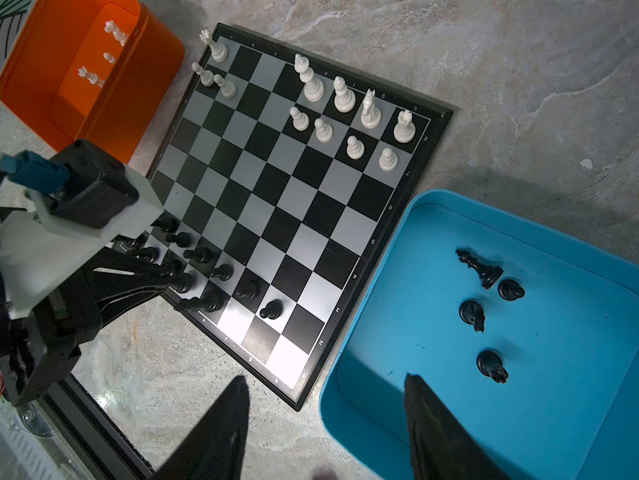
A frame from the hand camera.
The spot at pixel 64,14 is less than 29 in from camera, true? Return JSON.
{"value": true}

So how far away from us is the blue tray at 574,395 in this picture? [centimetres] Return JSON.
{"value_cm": 19.7}

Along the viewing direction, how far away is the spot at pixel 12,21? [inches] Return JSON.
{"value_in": 18.6}

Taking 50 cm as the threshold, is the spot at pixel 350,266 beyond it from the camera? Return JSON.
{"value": false}

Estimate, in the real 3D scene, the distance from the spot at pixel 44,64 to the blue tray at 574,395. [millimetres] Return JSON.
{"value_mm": 686}

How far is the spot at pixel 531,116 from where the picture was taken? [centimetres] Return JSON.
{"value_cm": 22.2}

